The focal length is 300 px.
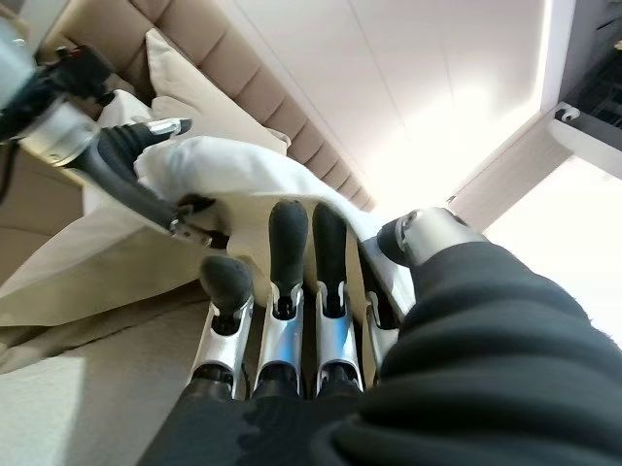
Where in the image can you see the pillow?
[223, 165]

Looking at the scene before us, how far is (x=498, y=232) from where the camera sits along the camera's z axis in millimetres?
3216

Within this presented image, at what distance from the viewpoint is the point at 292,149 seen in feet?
5.601

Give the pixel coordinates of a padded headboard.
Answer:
(194, 58)
